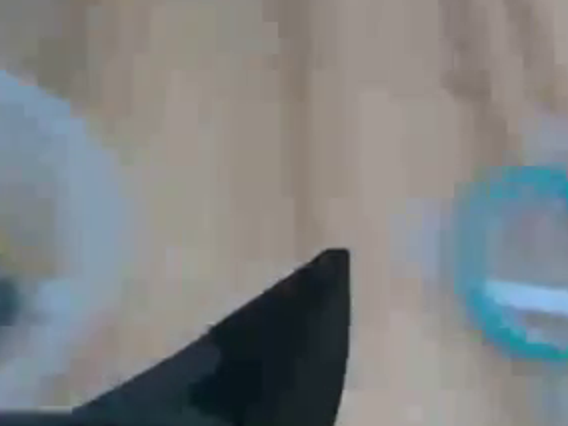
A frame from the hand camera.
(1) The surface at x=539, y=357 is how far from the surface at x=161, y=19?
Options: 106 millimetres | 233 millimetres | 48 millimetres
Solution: 233 millimetres
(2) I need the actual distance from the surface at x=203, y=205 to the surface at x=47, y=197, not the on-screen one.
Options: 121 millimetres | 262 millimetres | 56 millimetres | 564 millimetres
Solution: 56 millimetres
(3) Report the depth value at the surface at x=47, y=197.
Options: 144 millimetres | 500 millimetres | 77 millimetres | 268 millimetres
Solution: 268 millimetres
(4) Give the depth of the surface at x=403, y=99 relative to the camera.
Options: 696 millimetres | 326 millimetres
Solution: 326 millimetres
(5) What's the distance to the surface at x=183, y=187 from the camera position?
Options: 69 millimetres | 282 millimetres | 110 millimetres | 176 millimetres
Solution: 282 millimetres
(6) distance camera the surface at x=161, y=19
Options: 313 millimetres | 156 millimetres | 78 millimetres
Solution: 313 millimetres
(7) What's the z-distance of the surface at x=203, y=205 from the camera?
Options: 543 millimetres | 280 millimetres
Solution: 280 millimetres
